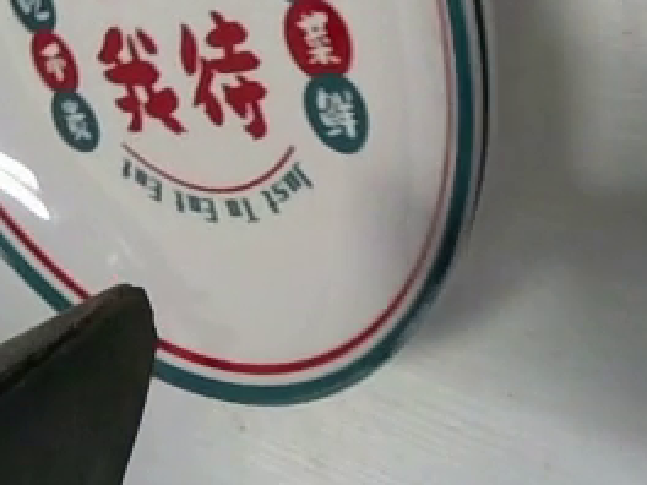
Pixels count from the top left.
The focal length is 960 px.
Between pixel (182, 361) and pixel (616, 167), how far is it (cm)? Answer: 13.2
Between pixel (214, 194) and pixel (376, 214), how far is it (cm)? Answer: 5.6
I need to know: is pixel (182, 361) nearer the camera than pixel (94, 368) is? Answer: No
